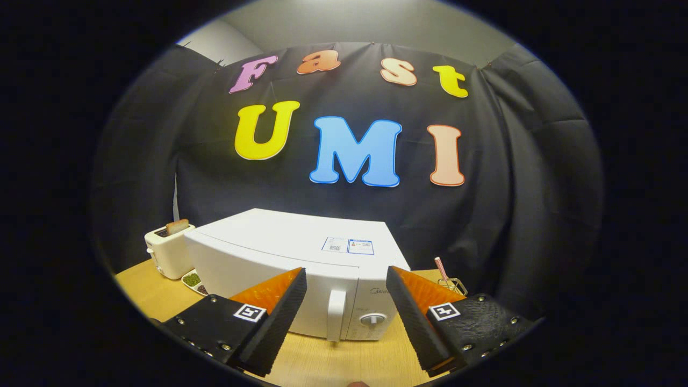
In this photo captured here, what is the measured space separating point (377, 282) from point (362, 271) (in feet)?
0.08

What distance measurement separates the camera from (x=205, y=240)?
0.21m

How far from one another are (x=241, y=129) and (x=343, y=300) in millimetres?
863

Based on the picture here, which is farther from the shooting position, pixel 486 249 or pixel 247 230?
pixel 486 249

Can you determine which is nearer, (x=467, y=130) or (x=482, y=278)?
(x=482, y=278)

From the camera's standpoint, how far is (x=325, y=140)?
63.7 centimetres

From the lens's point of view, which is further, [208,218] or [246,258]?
[208,218]

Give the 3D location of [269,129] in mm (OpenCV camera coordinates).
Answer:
(-344, -352, 653)

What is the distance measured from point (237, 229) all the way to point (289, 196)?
1.275 feet

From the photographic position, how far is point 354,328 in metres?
0.21

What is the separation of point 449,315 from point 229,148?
0.92 meters

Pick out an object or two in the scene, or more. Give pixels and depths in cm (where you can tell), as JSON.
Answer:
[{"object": "small divided dish", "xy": [194, 281]}, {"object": "dial", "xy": [373, 319], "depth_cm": 20.2}, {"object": "white toaster", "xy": [167, 250]}, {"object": "dark cloth wall", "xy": [516, 204]}, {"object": "vertical white door handle", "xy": [336, 315]}, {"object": "white microwave", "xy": [290, 258], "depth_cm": 21.5}]

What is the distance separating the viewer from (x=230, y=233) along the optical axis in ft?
0.86

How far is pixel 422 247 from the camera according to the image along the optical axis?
2.085 ft

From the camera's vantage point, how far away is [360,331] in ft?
0.71

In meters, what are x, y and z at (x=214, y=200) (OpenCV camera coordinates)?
(-0.650, 0.002, 0.669)

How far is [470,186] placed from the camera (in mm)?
589

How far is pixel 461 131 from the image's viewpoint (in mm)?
588
